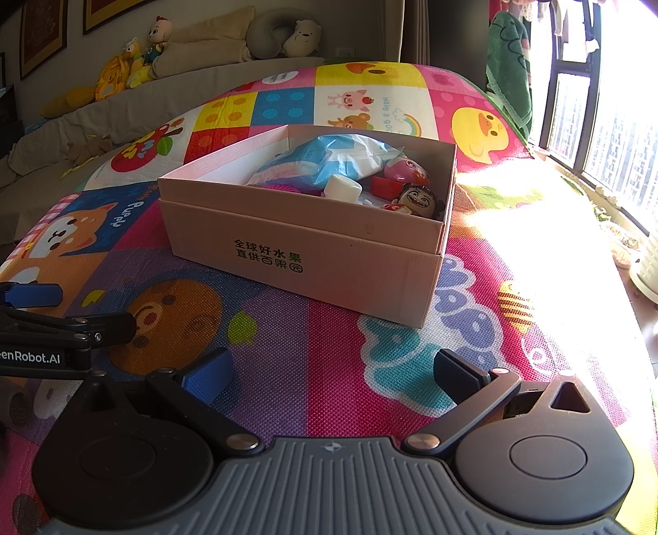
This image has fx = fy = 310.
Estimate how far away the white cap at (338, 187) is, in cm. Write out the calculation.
Physical size ~ 2.6 cm
Endpoints: (326, 184), (360, 193)
Size in the image = sqrt((360 - 326)**2 + (193 - 184)**2) = 35 px
Distance from the camera = focal length * physical size / size in the image = 310 * 2.6 / 35 = 23.0 cm
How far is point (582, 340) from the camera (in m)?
0.16
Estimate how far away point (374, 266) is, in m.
0.16
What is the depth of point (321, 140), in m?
0.23
